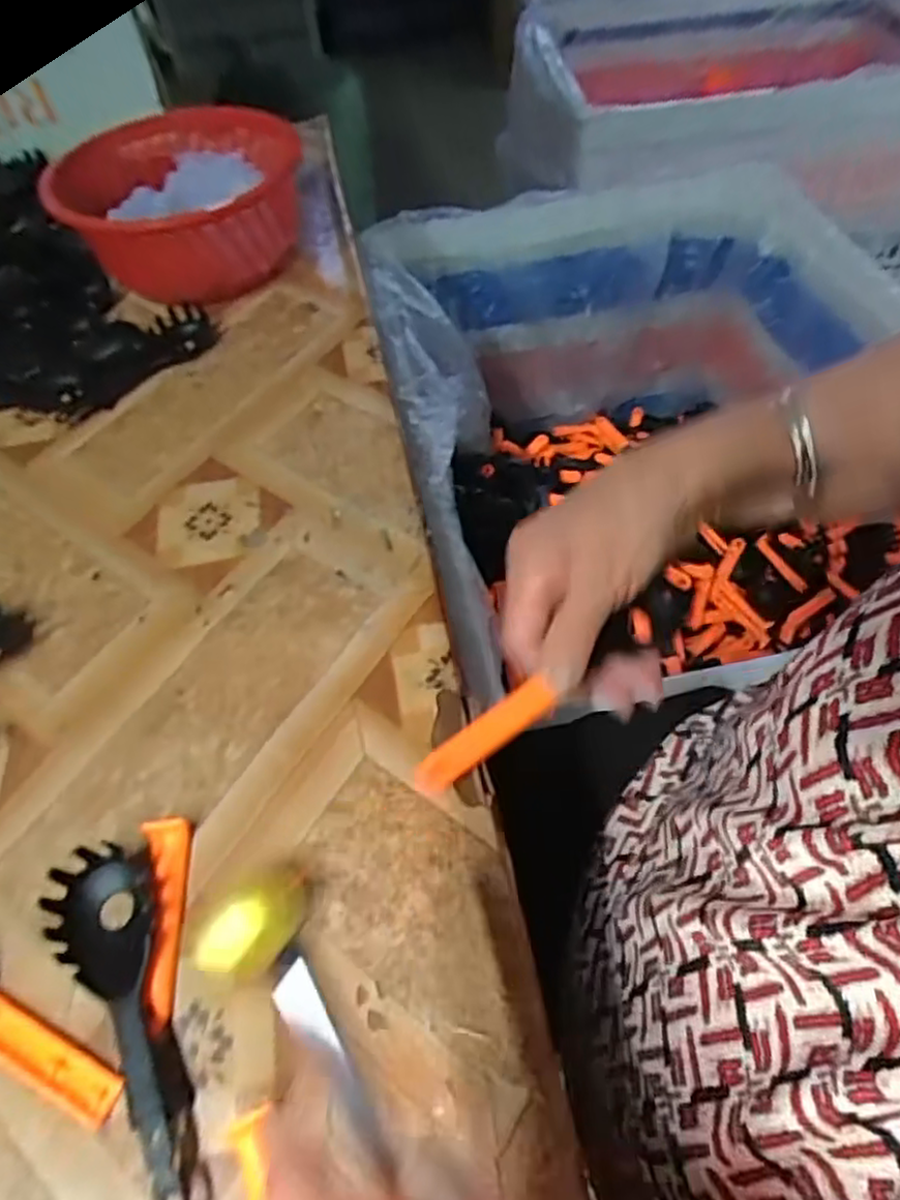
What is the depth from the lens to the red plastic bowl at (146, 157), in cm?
54.9
